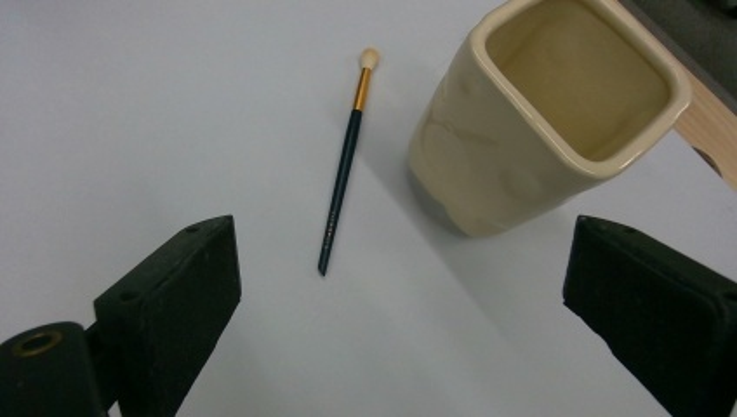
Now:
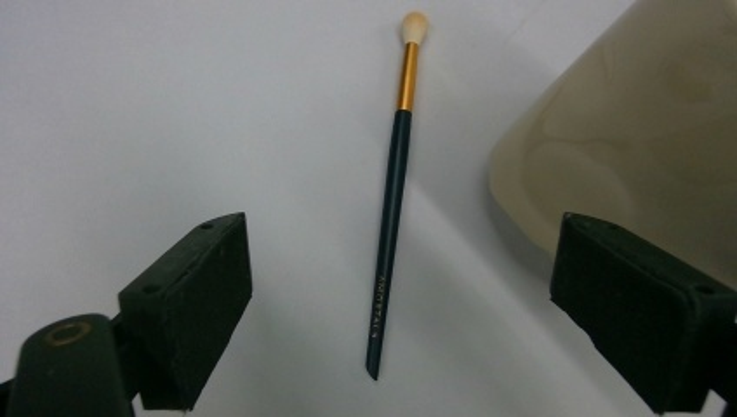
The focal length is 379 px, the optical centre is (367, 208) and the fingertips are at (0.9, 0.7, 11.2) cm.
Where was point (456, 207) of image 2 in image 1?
[387, 174]
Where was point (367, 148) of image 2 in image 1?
[330, 133]
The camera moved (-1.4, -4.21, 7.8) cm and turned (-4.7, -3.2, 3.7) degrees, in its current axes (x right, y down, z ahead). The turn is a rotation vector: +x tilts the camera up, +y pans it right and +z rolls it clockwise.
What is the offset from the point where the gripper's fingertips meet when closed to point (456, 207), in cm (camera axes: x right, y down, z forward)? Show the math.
Match in image 1: (387, 174)
Lens distortion: small
With the camera's turn undone = (387, 174) rotated by (4.7, 3.2, -3.7) degrees = (405, 140)
Shift in y = 140 - 207 = -67 px
Pixels from centre = 140 - 208 = -68 px
Depth = (focal length · move down - pixels from centre · move ahead) / shift = (379 · (-4.21) - (-68) · 7.8) / (-67) = (-1595.59 - (-530.4)) / (-67) = -1065.19 / (-67) = 15.9 cm
Right of the camera = (x - centre x) · depth / focal length = (456 - 367) · 15.9 / 379 = 3.7 cm
Down from the camera = (y - centre y) · depth / focal length = (207 - 208) · 15.9 / 379 = 0.0 cm
Offset = (right, down, depth) - fingertips = (3.7, 0.0, 15.9) - (0.9, 0.7, 11.2) = (2.8, -0.7, 4.7) cm
Would the fingertips close on that exact spot? no
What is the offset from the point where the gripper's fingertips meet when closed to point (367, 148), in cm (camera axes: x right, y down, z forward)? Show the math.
Match in image 1: (330, 133)
Lens distortion: small
With the camera's turn undone = (330, 133) rotated by (4.7, 3.2, -3.7) degrees = (345, 102)
Shift in y = 102 - 148 = -46 px
Pixels from centre = 102 - 208 = -106 px
Depth = (focal length · move down - pixels from centre · move ahead) / shift = (379 · (-4.21) - (-106) · 7.8) / (-46) = (-1595.59 - (-826.8)) / (-46) = -768.79 / (-46) = 16.7 cm
Right of the camera = (x - centre x) · depth / focal length = (367 - 367) · 16.7 / 379 = 0.0 cm
Down from the camera = (y - centre y) · depth / focal length = (148 - 208) · 16.7 / 379 = -2.6 cm
Offset = (right, down, depth) - fingertips = (0.0, -2.6, 16.7) - (0.9, 0.7, 11.2) = (-0.9, -3.3, 5.5) cm
Would the fingertips close on that exact spot? no
